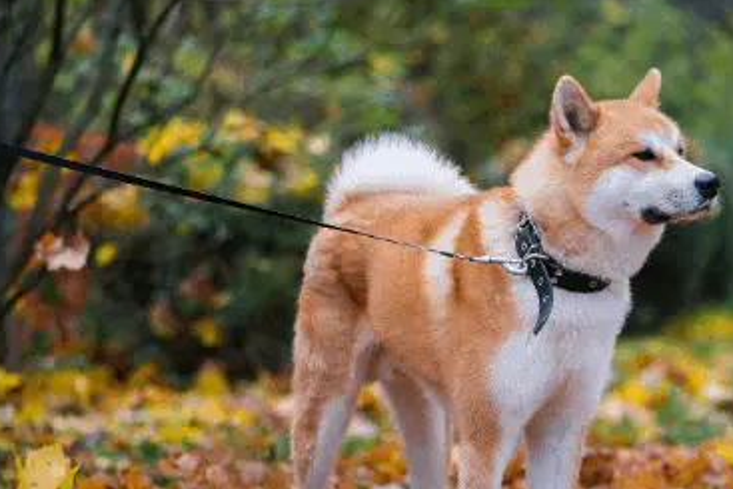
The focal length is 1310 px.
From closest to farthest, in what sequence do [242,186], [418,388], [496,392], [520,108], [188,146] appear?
[496,392], [418,388], [188,146], [242,186], [520,108]

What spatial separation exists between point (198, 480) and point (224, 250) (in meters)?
4.56

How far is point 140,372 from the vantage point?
966cm

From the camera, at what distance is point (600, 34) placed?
17436mm

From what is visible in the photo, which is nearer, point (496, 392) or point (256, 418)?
point (496, 392)

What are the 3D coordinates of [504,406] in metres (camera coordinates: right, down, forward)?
(0.37, 0.44, 3.51)

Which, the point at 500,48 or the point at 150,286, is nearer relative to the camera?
the point at 150,286

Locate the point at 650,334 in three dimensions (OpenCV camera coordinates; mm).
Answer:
(2955, 939, 13472)

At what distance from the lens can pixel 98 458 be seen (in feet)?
19.4

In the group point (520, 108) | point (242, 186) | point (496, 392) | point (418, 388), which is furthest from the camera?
point (520, 108)

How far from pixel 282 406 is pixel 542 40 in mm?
8064

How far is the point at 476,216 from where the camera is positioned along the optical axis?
3809 mm

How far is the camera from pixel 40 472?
4000 mm

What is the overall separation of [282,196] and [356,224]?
5.21 m

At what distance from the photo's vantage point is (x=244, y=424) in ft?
24.2

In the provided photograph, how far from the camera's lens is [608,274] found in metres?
3.59

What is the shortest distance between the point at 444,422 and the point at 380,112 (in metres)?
4.06

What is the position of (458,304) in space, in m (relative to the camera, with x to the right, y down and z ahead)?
(0.26, 0.17, 3.69)

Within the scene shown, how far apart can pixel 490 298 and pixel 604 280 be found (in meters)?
0.32

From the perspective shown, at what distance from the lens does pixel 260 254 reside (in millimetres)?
9795

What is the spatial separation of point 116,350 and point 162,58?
2.51 metres

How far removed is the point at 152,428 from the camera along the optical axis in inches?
288

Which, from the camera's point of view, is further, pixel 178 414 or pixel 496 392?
pixel 178 414
